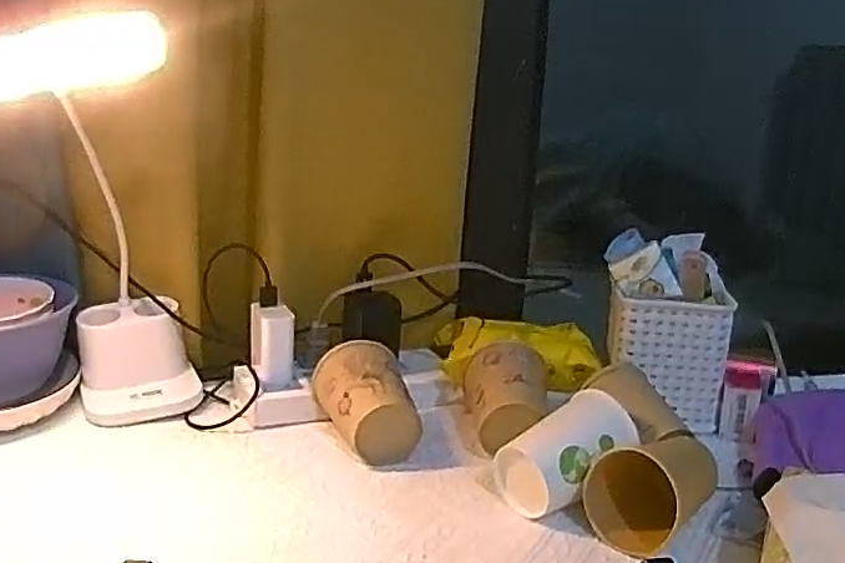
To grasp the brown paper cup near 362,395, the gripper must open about 6.0 centimeters.
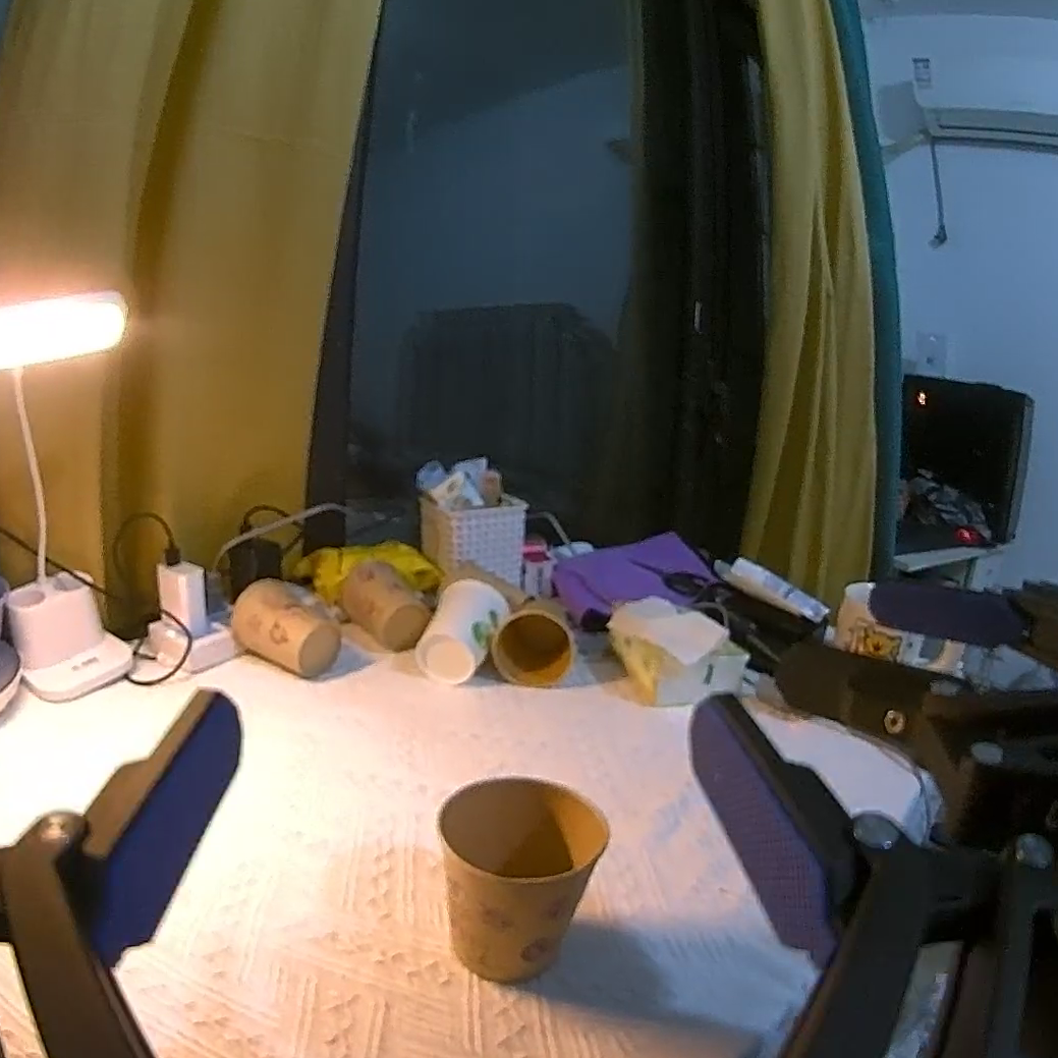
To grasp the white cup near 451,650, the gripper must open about 5.4 centimeters.
